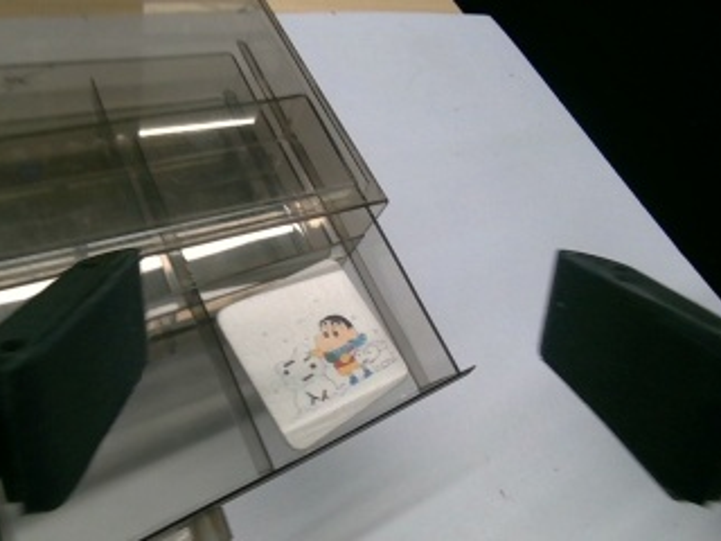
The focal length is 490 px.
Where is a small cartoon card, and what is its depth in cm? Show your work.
Position in the image: (305, 332)
Endpoints: (277, 287), (352, 413)
Size in pixels = sqrt((352 - 277)^2 + (413 - 287)^2) = 147 px
Physical size ≈ 5.4 cm
Distance = focal length * physical size / size in pixels = 490 * 5.4 / 147 = 18.0 cm
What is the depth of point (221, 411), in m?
0.24
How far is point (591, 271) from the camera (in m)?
0.09
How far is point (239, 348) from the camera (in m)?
0.17
